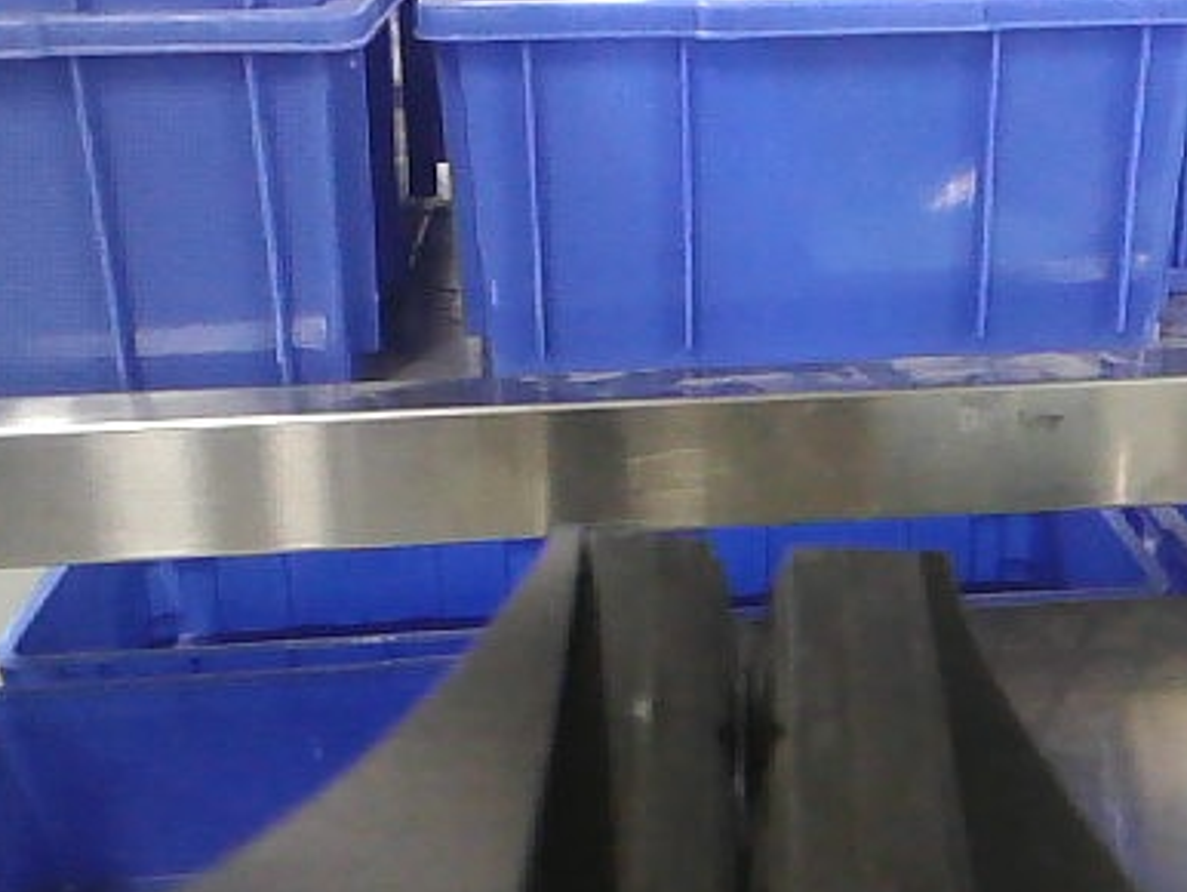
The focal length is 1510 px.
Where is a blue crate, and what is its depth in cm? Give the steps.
Location: (714, 176)
Edges: (454, 149), (1180, 141)
Size in the image = √((1180 − 454)² + (149 − 141)²) = 726 px
Actual size ≈ 30.9 cm
Distance = focal length × actual size / size in the image = 1510 × 30.9 / 726 = 64.3 cm
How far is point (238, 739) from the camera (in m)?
1.202
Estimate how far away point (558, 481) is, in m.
0.631
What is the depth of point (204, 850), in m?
1.211
